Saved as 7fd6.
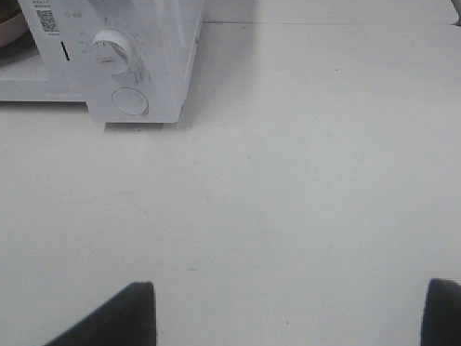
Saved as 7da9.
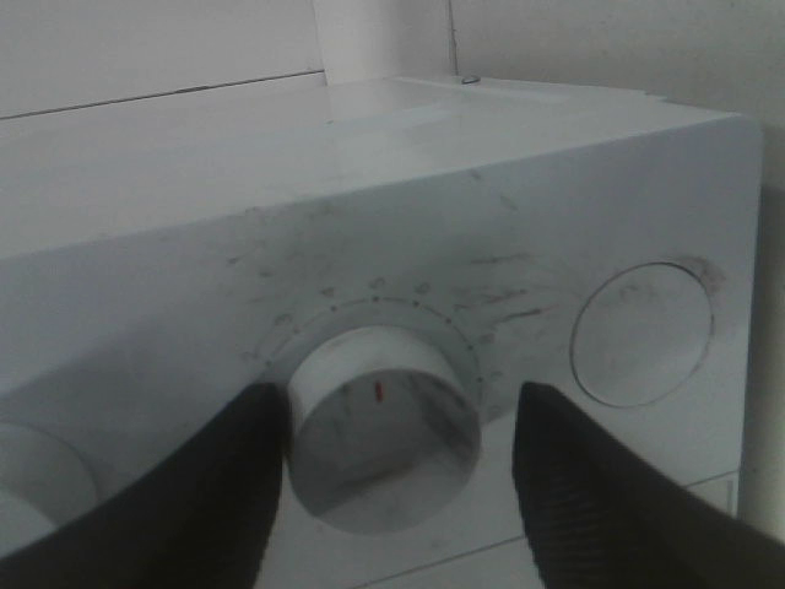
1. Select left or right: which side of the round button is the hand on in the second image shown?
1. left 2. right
1
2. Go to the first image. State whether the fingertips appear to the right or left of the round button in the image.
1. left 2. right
2
